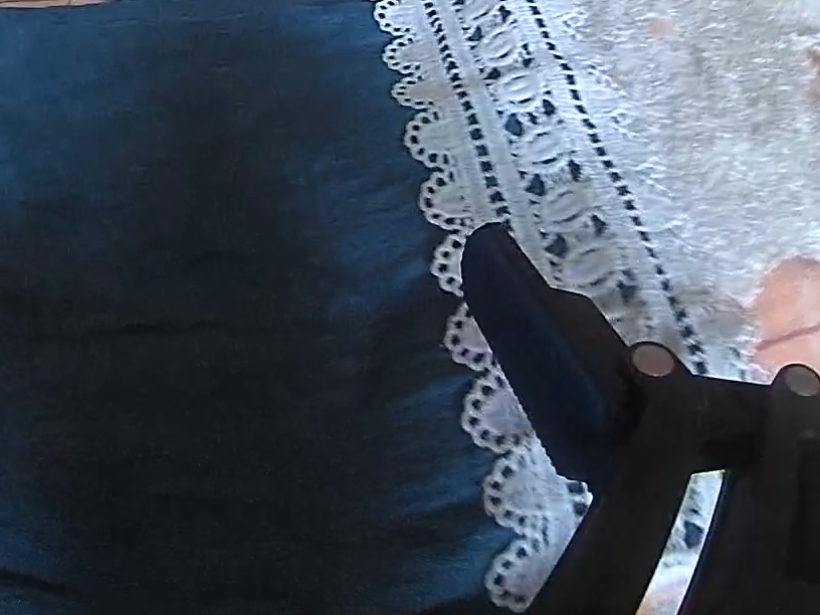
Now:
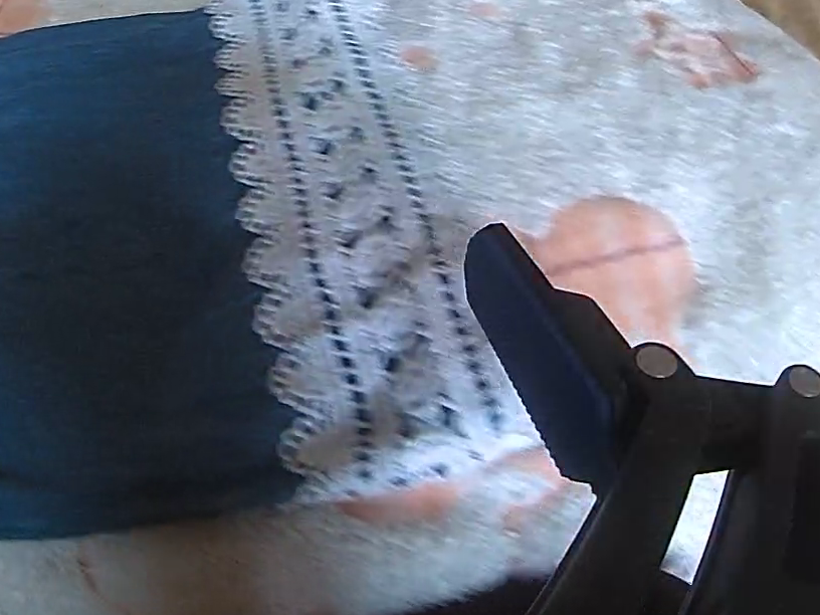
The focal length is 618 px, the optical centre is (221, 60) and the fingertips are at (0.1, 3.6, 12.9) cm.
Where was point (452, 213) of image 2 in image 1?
[695, 282]
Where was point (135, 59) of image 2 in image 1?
[274, 46]
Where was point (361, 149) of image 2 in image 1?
[580, 191]
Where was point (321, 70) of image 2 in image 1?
[526, 86]
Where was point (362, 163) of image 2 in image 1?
[585, 209]
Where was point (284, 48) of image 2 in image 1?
[473, 53]
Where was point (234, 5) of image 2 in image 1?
out of view
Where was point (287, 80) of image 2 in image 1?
[481, 94]
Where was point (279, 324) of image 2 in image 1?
[491, 419]
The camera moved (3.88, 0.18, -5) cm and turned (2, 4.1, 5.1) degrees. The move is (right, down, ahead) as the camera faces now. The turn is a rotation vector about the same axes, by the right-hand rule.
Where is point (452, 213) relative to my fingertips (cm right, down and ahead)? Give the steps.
Same point in image 1: (695, 282)
Lens distortion: too large to triangulate
Depth ≈ 16.0 cm
Right of the camera ≈ 6.4 cm
Down from the camera ≈ 4.3 cm
Offset = (right, down, depth) - fingertips = (6.4, 4.3, 16.0) - (0.1, 3.6, 12.9) = (6.3, 0.7, 3.1) cm
Between the fingers? no
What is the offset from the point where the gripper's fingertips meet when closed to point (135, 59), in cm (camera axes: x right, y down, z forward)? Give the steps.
Same point in image 1: (274, 46)
Lens distortion: small
Without the rotation = (274, 46) rotated by (-2, -4.1, -5.1) degrees = (229, 65)
Shift in x = 229 - 135 = 94 px
Pixels from centre = 229 - 221 = 8 px
Depth = (focal length · move right - pixels from centre · move ahead) / shift = (618 · 3.88 - 8 · (-5)) / 94 = (2397.84 - (-40)) / 94 = 2437.84 / 94 = 25.9 cm
Right of the camera = (x - centre x) · depth / focal length = (135 - 221) · 25.9 / 618 = -3.6 cm
Down from the camera = (y - centre y) · depth / focal length = (59 - 60) · 25.9 / 618 = 0.0 cm
Offset = (right, down, depth) - fingertips = (-3.6, 0.0, 25.9) - (0.1, 3.6, 12.9) = (-3.7, -3.6, 13.0) cm
Between the fingers? no
